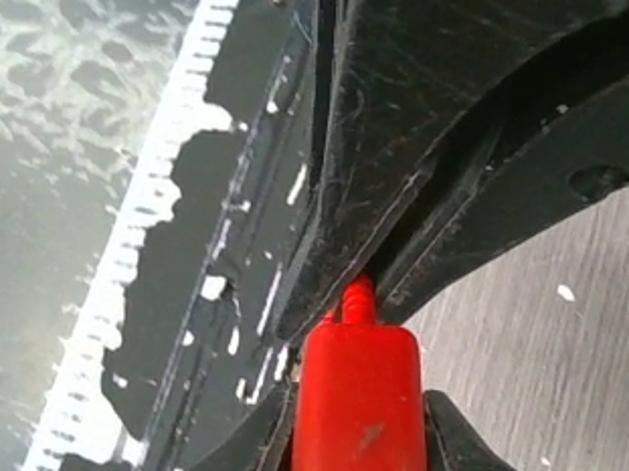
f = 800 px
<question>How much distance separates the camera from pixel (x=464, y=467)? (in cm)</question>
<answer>9.8 cm</answer>
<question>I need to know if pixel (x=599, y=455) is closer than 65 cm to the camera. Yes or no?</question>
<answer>Yes</answer>
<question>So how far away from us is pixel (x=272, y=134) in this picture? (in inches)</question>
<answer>17.7 in</answer>
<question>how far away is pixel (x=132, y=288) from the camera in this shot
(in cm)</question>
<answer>44.7 cm</answer>
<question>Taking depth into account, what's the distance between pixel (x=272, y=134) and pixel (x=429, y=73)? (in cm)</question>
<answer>35.8 cm</answer>
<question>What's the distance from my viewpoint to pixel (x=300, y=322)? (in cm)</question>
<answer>15.6 cm</answer>
